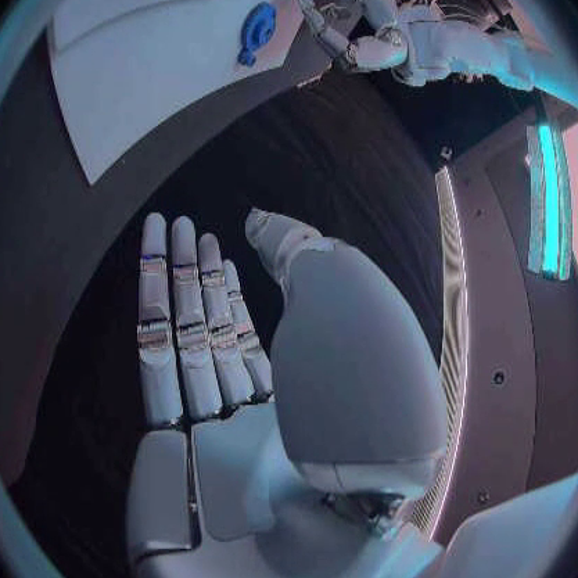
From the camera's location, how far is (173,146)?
0.659 feet

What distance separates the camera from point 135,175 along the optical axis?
0.161 meters

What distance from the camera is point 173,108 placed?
0.504 feet

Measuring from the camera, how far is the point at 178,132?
19.0 centimetres

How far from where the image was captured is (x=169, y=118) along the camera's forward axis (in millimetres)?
159

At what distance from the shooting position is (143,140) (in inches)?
5.61

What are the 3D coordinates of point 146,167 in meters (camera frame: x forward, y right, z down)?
(0.173, -0.177, -0.122)

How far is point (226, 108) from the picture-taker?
0.256m

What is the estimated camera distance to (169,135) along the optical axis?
0.585 feet

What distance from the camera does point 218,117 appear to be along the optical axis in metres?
0.251
